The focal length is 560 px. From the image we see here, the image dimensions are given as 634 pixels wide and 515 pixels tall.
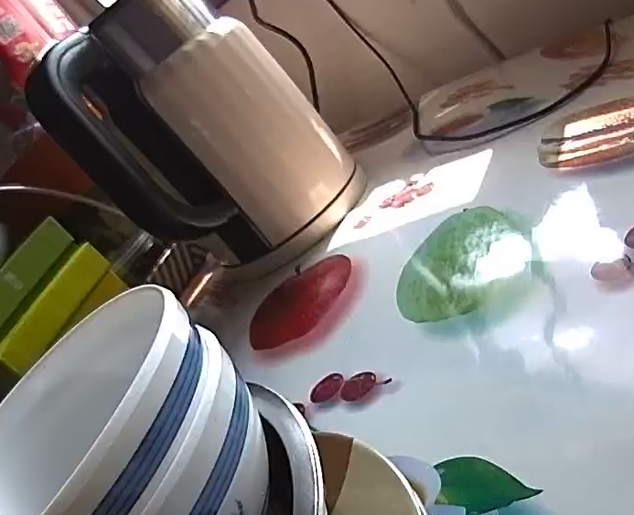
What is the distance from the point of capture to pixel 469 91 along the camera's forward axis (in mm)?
494

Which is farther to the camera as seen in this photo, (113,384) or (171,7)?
(171,7)

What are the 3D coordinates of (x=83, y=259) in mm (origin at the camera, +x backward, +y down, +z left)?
(-518, -6, 225)

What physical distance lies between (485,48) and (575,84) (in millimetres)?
182

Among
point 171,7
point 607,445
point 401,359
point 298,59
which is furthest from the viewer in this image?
point 298,59

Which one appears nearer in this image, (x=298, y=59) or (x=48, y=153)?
(x=48, y=153)

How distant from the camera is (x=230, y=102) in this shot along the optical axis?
384 millimetres

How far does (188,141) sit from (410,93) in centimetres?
29.4

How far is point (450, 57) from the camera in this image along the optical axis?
562 millimetres

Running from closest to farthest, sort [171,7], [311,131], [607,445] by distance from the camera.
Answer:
[607,445]
[171,7]
[311,131]

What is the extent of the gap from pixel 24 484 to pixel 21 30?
58.8 cm

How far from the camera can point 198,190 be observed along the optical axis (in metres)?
0.394

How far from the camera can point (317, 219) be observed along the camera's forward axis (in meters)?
0.418

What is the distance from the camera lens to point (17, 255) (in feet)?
1.625

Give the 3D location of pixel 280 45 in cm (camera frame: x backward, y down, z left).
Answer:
(-60.0, -24.1, 3.6)

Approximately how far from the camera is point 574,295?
22.3 centimetres

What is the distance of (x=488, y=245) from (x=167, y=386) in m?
0.217

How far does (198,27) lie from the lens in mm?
382

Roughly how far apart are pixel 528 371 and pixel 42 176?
536 millimetres

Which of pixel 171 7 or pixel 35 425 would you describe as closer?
pixel 35 425

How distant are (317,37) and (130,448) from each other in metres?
0.575

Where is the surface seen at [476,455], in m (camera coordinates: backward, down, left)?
(-0.191, 0.070, -0.059)

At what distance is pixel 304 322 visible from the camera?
341 mm
